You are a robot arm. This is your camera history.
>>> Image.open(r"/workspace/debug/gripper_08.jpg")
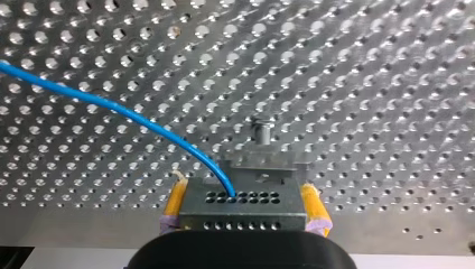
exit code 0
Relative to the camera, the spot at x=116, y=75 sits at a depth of 0.262 metres.
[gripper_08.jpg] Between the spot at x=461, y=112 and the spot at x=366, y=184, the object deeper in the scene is the spot at x=366, y=184.
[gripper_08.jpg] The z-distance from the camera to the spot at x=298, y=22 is 0.230 metres.
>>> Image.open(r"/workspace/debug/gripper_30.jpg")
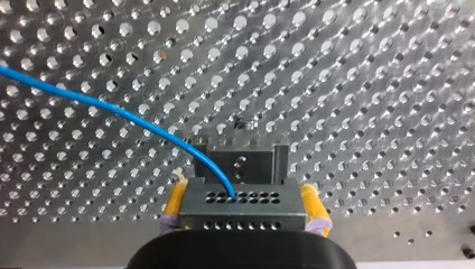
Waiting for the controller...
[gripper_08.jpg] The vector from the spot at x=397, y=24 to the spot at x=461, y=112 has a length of 0.091 metres.
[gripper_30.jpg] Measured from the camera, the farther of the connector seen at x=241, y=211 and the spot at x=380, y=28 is the spot at x=380, y=28.
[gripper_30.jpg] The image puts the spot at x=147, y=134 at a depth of 0.277 metres.
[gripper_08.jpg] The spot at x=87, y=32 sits 0.245 metres from the camera.
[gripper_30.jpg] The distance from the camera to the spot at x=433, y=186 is 0.291 metres.
